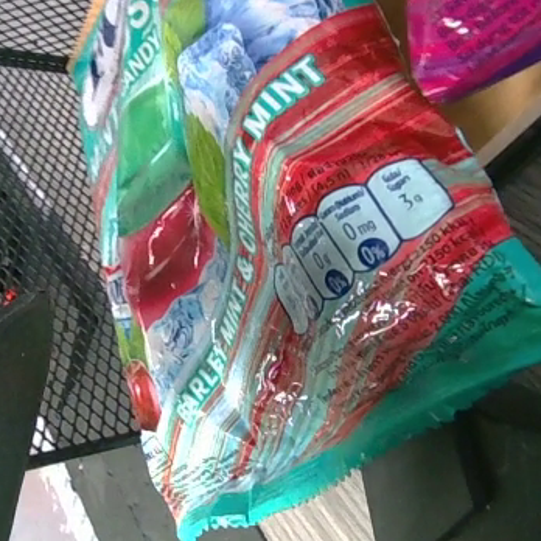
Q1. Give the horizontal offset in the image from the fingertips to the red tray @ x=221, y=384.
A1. No red tray in this image.

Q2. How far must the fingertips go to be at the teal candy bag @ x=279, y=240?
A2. Roughly 63 millimeters.

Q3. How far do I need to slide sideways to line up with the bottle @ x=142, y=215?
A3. No bottle in this image.

